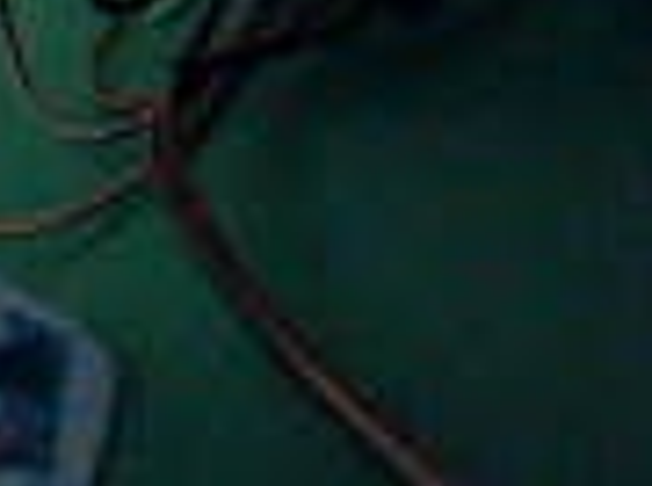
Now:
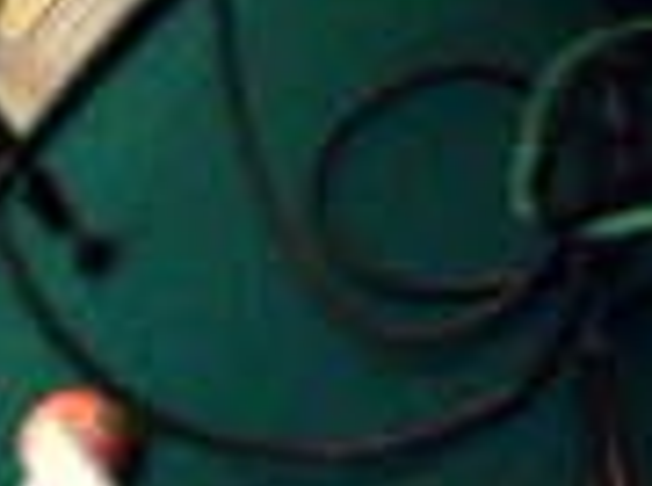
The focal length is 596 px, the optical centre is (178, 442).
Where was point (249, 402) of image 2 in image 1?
[28, 214]
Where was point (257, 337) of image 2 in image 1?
[43, 165]
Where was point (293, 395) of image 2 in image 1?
[54, 202]
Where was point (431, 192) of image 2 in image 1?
[175, 34]
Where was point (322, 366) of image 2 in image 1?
[75, 176]
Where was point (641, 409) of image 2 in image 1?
[263, 153]
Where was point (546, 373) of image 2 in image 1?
[196, 139]
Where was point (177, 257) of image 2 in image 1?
[13, 118]
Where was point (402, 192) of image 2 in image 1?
[157, 38]
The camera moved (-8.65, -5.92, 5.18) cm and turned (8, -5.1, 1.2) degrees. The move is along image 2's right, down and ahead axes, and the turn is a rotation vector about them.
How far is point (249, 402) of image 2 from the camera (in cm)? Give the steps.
In image 1: (28, 214)
Lens distortion: too large to triangulate
Depth by eye ~ 26.4 cm
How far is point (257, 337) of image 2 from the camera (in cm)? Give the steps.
In image 1: (43, 165)
Lens distortion: too large to triangulate
Depth by eye ~ 27.4 cm
